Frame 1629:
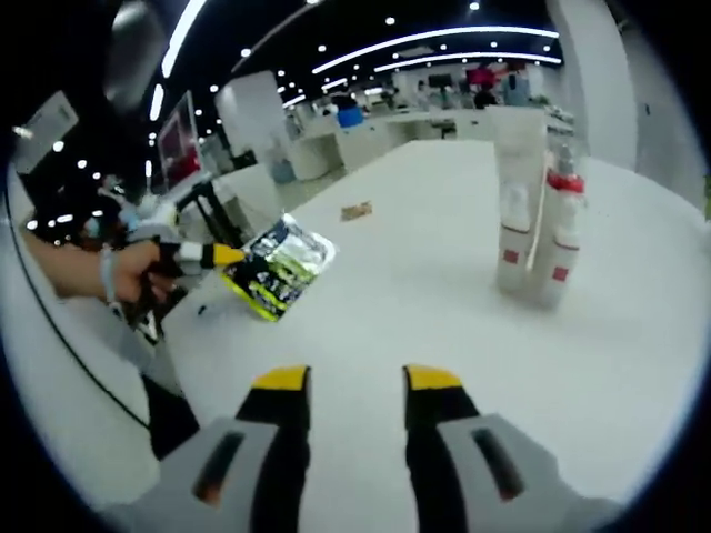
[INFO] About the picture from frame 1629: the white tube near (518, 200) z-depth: 16 cm
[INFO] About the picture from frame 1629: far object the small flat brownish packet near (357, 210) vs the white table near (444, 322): the small flat brownish packet
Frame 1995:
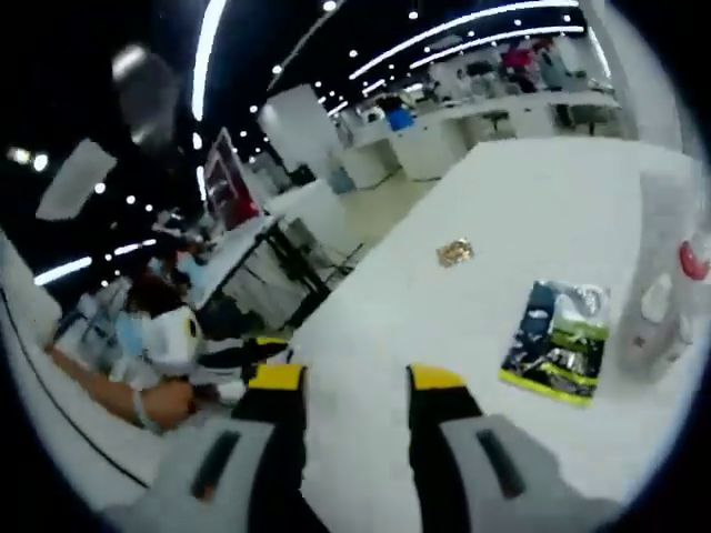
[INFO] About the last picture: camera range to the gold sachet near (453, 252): 39 cm
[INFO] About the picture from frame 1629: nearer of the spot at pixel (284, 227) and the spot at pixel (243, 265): the spot at pixel (243, 265)
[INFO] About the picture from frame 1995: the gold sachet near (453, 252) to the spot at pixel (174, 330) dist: 45 cm
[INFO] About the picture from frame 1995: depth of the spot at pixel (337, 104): 440 cm
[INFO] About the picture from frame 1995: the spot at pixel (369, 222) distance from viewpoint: 262 cm
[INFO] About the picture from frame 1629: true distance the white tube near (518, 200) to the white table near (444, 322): 14 cm
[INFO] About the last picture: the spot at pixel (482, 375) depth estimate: 21 cm
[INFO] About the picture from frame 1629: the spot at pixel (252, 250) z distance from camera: 33 cm
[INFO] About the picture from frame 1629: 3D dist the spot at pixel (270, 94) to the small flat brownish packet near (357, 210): 468 cm
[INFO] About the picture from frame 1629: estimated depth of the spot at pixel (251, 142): 363 cm
